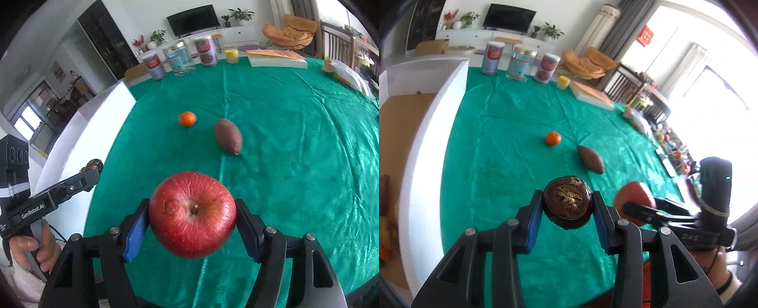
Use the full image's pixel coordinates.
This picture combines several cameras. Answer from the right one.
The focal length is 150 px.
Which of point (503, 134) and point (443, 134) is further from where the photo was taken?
point (503, 134)

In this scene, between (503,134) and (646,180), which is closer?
(503,134)

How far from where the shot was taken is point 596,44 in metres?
2.150

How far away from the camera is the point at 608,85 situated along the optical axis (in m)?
2.377

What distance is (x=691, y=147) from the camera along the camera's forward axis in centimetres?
234.2

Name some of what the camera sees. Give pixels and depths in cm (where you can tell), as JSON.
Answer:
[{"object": "apple", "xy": [635, 201], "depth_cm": 17.1}, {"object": "brown sweet potato", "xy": [591, 159], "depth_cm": 32.8}, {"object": "white box", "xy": [422, 132]}, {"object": "dark purple mangosteen", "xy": [567, 204], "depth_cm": 10.2}, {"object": "yellow jar", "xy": [563, 81], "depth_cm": 54.7}, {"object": "green tablecloth", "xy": [512, 146], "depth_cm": 28.3}]

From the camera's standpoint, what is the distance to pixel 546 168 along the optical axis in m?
0.292

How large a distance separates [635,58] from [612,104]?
2401mm

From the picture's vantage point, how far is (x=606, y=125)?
0.535 meters

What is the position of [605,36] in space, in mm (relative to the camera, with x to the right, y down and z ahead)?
(759, -2312, 2038)

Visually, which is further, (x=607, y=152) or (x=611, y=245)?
(x=607, y=152)

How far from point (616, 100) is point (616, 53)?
36.38 inches

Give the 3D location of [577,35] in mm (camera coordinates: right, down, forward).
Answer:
(209, -2417, 2167)

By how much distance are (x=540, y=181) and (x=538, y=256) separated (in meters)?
0.135

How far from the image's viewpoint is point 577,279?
175mm

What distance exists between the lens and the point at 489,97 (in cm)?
34.4

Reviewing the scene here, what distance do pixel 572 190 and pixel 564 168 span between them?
0.669 feet

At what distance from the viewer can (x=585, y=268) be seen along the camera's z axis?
0.634ft
